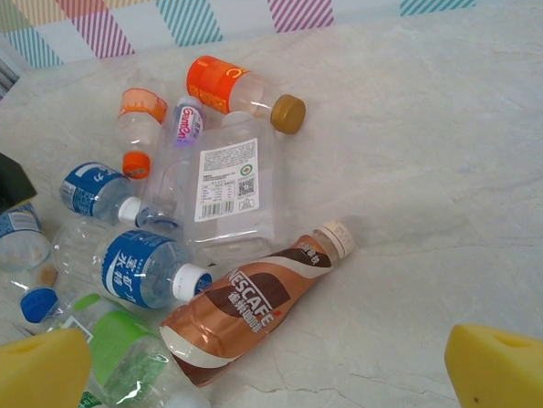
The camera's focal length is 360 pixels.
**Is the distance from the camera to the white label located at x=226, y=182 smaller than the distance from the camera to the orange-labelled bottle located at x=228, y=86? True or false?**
True.

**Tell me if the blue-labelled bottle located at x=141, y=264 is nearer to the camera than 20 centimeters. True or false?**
False.

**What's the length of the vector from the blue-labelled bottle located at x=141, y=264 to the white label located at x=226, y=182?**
My estimate is 0.103 meters.

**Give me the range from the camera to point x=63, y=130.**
Somewhere near 0.553 meters.

